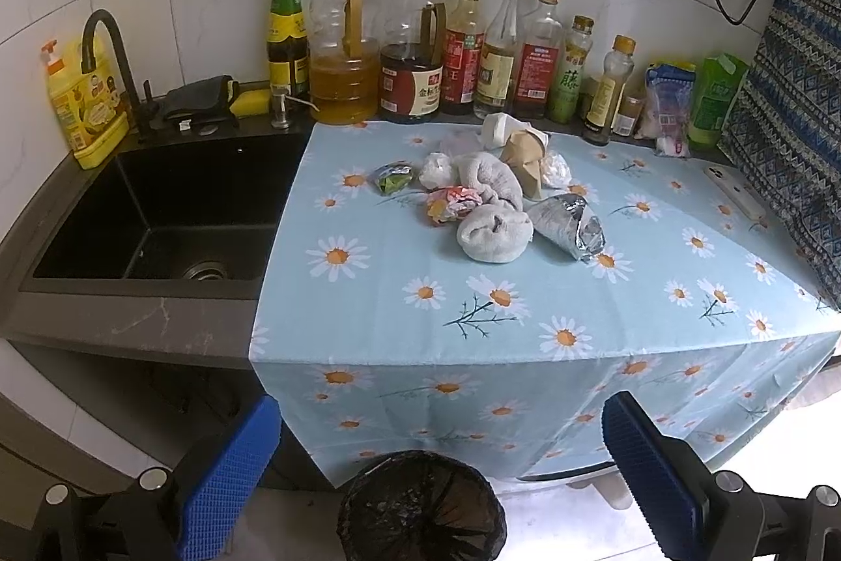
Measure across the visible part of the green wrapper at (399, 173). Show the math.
Physical size ≈ 5.4 cm
Opposite edges: (375, 186), (413, 166)
Size in pixels = √((413 − 375)² + (186 − 166)²) = 43 px
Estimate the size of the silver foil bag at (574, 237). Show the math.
Physical size ≈ 8.1 cm
Opposite edges: (550, 196), (588, 260)
Size in pixels = √((588 − 550)² + (260 − 196)²) = 74 px
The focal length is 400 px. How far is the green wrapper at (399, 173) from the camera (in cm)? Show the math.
Distance = focal length × physical size / size in pixels = 400 × 5.4 / 43 = 50.2 cm
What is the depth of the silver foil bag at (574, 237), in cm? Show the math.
Distance = focal length × physical size / size in pixels = 400 × 8.1 / 74 = 43.8 cm
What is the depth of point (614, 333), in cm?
38.3
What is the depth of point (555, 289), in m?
0.414
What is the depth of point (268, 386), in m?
0.365
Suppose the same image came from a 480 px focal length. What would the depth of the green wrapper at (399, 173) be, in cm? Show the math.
Distance = focal length × physical size / size in pixels = 480 × 5.4 / 43 = 60.3 cm
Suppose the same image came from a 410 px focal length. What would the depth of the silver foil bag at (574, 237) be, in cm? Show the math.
Distance = focal length × physical size / size in pixels = 410 × 8.1 / 74 = 44.9 cm
